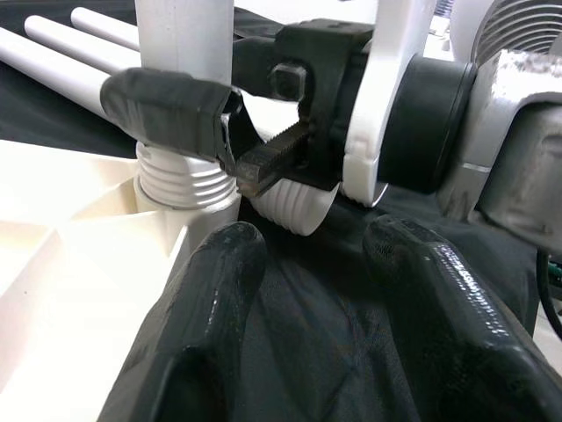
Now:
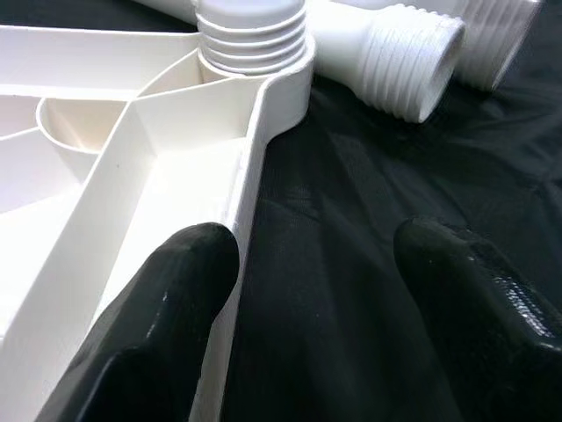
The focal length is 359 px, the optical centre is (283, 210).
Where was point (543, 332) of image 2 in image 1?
on the gripper
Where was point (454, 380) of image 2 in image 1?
on the gripper
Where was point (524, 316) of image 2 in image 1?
on the gripper
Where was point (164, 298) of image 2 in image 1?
on the gripper
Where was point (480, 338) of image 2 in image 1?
on the gripper
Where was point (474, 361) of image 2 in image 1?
on the gripper
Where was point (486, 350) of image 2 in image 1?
on the gripper
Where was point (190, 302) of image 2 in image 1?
on the gripper
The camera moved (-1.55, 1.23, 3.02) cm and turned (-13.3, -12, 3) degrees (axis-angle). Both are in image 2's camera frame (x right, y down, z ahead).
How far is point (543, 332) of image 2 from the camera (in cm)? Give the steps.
Same point in image 1: it moves with the camera, so can't triangulate
Estimated depth ≈ 5.5 cm
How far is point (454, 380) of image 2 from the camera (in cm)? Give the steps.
Same point in image 1: it moves with the camera, so can't triangulate
Estimated depth ≈ 6.9 cm
